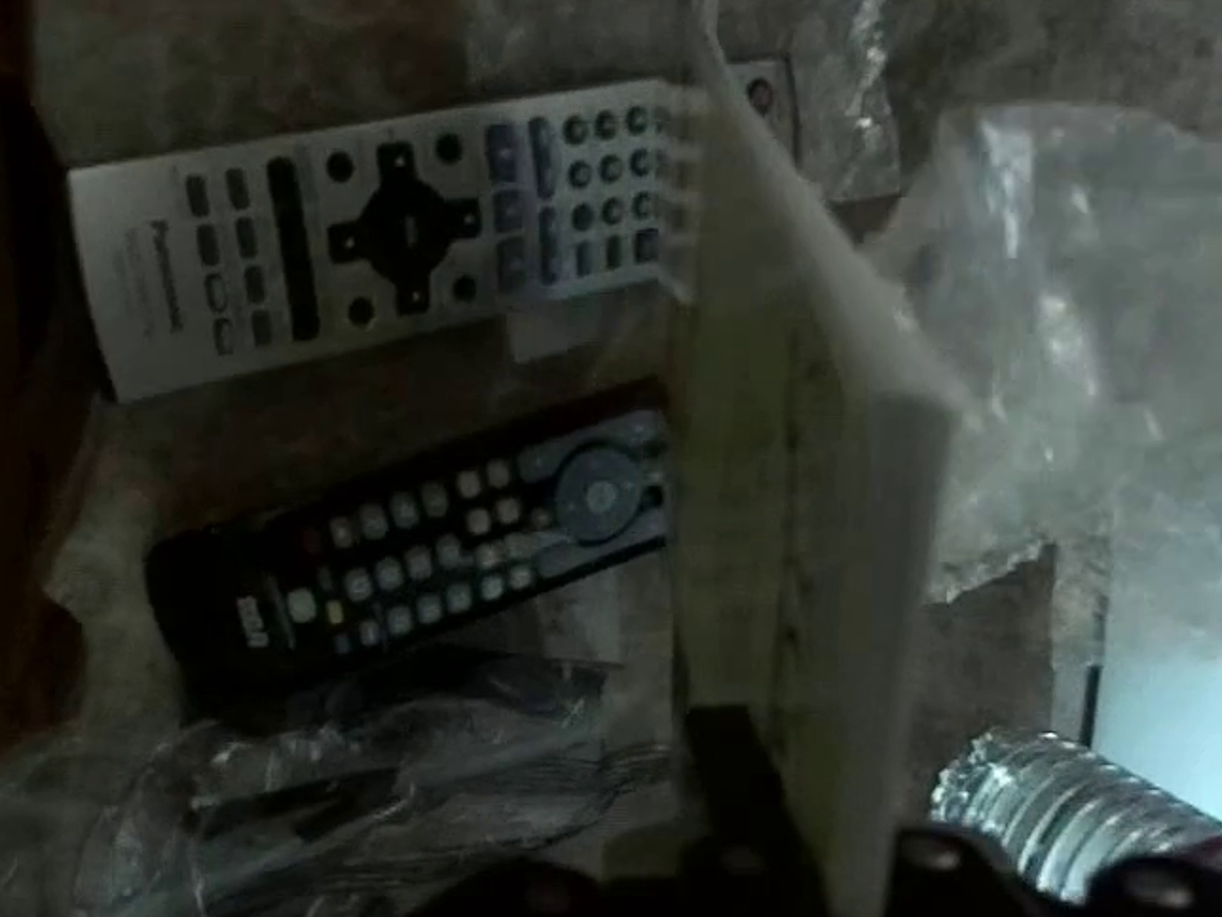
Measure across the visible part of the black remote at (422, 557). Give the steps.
True span ≈ 4.6 cm
Opposite edges: (392, 466), (448, 632)
Apparent span = √((448 - 392)² + (632 - 466)²) = 175 px
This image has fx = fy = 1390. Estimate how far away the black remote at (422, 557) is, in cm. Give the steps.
Depth = focal length × true span / apparent span = 1390 × 4.6 / 175 = 36.5 cm
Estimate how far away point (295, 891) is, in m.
0.37
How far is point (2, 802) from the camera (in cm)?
33.4
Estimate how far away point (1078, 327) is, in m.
0.42
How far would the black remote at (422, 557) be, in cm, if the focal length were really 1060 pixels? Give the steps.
Depth = focal length × true span / apparent span = 1060 × 4.6 / 175 = 27.9 cm
